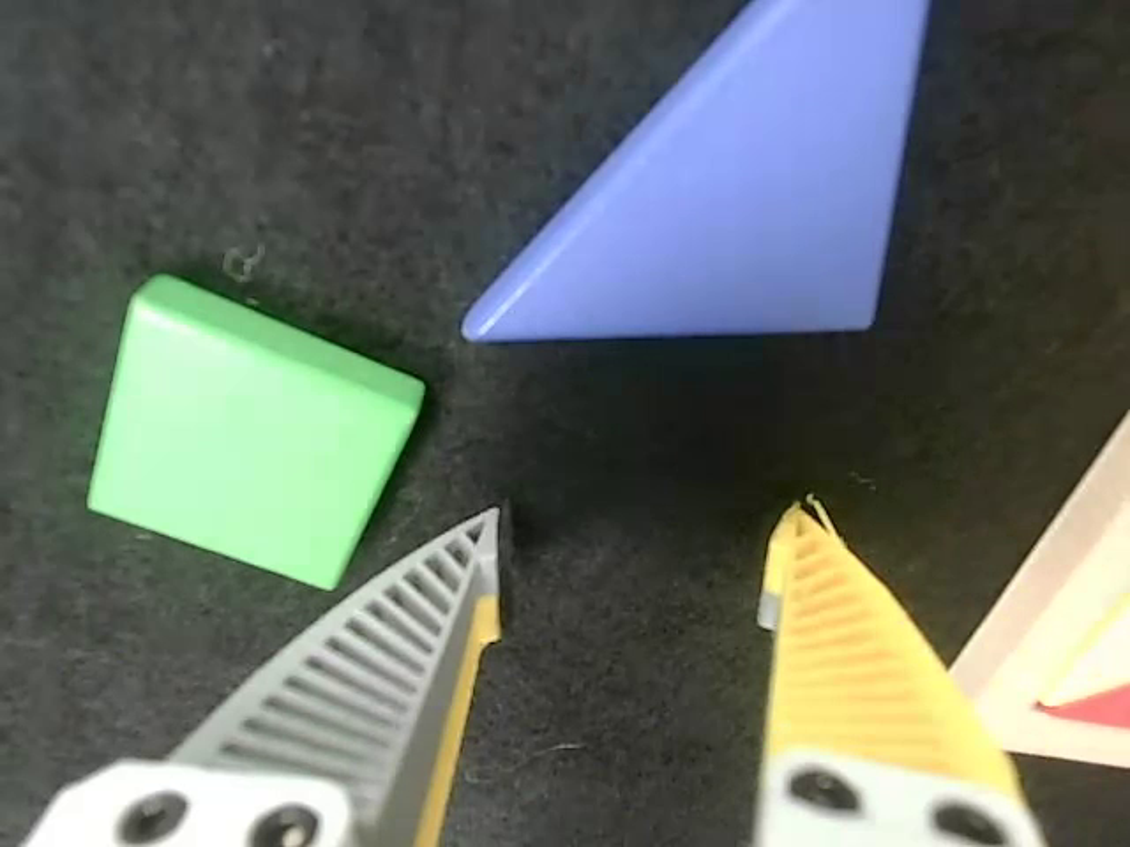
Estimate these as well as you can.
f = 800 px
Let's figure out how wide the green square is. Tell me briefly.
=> Best guess: 1.4 in.
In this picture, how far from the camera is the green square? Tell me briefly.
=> Close to 4.0 in.
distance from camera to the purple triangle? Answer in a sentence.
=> That's 3.3 in.
